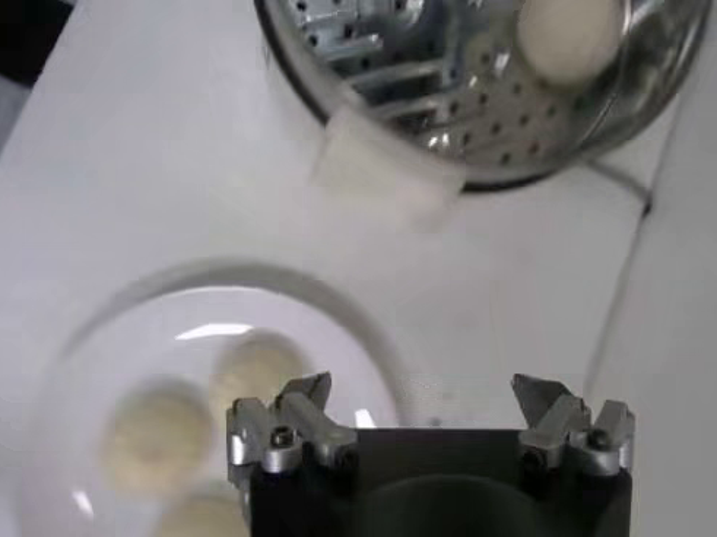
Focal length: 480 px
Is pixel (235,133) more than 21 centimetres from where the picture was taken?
yes
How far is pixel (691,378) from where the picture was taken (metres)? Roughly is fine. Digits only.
0.40
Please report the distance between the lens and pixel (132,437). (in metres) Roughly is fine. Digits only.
0.41
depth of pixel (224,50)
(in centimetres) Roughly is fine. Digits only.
44
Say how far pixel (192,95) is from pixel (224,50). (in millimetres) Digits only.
50
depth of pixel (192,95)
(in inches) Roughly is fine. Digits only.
17
